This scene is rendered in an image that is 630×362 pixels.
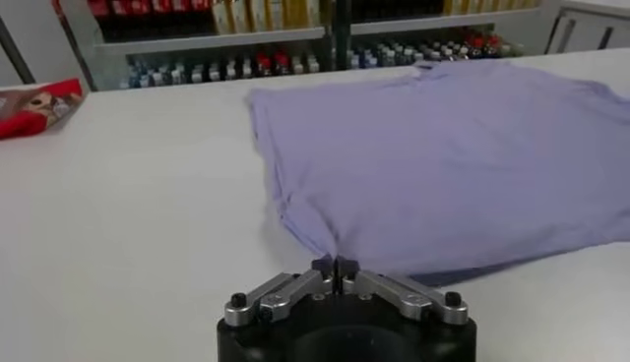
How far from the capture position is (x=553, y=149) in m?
0.394

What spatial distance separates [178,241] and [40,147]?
0.310 m

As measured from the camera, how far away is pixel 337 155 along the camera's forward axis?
0.397 meters

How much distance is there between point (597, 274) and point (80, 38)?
4.954 ft

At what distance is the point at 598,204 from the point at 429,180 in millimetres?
159

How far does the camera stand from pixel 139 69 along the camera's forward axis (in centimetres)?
144.8

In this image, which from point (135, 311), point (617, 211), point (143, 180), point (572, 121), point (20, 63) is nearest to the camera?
point (135, 311)

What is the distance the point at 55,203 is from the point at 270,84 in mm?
387

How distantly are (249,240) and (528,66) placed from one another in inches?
25.50

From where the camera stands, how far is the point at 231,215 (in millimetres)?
328

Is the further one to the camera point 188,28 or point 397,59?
point 397,59

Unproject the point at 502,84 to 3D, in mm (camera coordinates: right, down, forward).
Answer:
(324, -177, 558)

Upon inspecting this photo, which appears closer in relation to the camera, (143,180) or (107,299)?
(107,299)

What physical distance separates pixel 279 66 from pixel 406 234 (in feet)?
4.155

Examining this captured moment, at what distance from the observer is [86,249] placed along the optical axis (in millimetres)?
299

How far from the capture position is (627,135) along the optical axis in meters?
0.413

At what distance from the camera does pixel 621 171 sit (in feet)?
1.156

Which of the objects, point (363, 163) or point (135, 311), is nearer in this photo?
point (135, 311)

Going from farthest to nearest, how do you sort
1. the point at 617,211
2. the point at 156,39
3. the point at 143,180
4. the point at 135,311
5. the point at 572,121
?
the point at 156,39, the point at 572,121, the point at 143,180, the point at 617,211, the point at 135,311

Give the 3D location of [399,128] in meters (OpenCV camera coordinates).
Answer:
(0.116, -0.080, 0.448)

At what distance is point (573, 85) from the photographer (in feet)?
1.783

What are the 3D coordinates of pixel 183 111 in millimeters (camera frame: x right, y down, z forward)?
(-213, -121, 525)

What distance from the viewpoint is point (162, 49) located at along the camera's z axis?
4.130 feet
